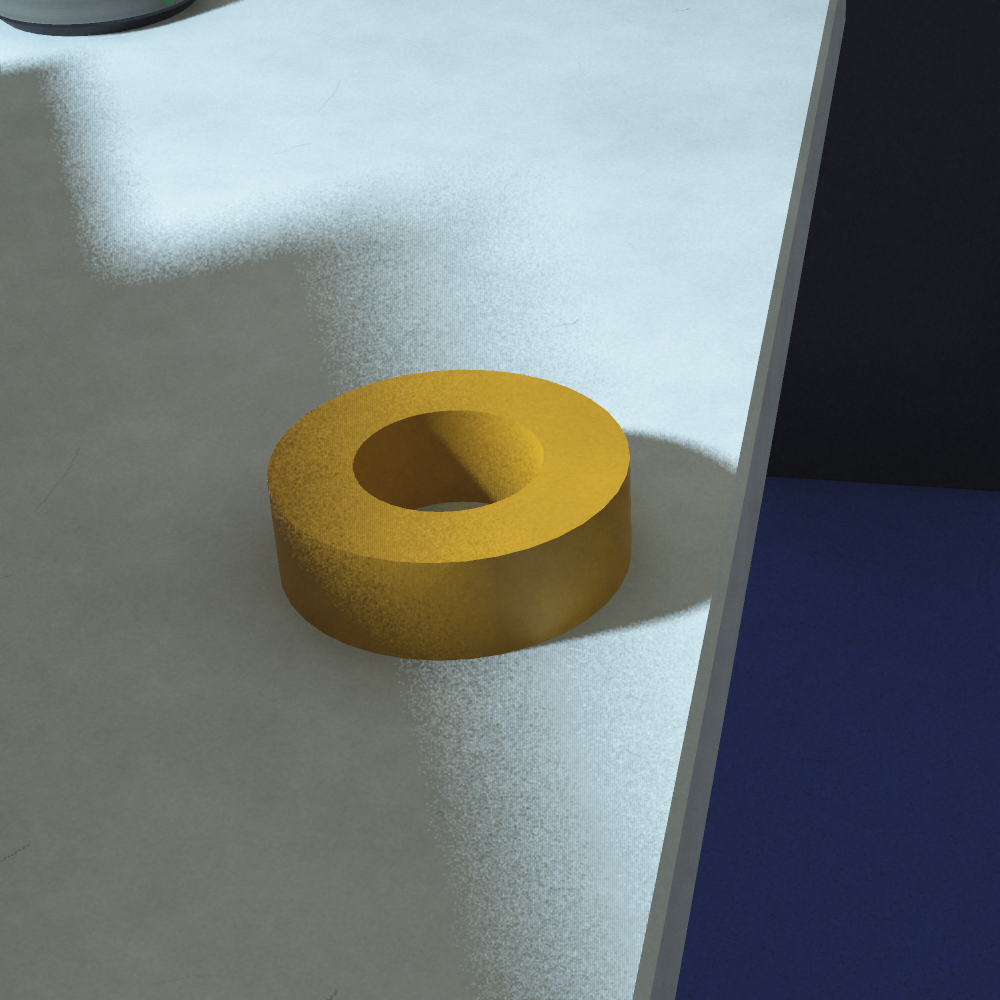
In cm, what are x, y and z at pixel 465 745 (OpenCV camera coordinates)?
(-0.5, 3.7, 30.5)

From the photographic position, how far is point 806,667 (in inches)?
61.44

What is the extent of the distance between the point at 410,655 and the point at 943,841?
1.135 meters

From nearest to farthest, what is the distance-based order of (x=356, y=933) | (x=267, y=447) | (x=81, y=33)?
(x=356, y=933) → (x=267, y=447) → (x=81, y=33)

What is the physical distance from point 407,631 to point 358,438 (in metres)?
0.041

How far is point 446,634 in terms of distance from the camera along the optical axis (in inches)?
12.59

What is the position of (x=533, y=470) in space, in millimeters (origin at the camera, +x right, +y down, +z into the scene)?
(6, -5, 348)

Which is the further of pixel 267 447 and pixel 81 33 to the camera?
pixel 81 33

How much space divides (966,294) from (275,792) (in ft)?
4.701

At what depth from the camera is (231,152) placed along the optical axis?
499 millimetres

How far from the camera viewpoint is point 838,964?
130.1 centimetres

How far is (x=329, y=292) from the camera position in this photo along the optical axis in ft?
1.420

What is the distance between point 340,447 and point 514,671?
52 millimetres

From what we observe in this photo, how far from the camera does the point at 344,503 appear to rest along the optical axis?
0.328 metres

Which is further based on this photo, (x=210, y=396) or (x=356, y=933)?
(x=210, y=396)

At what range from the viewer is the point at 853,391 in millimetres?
1723

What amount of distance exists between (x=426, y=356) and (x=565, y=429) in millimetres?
70

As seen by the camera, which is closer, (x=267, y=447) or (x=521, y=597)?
(x=521, y=597)

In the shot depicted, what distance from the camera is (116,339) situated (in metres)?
0.420

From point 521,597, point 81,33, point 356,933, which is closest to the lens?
point 356,933

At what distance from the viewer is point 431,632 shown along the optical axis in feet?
1.049

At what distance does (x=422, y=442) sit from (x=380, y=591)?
44 millimetres

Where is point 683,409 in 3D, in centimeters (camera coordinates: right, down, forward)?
(3.5, -1.7, 38.4)
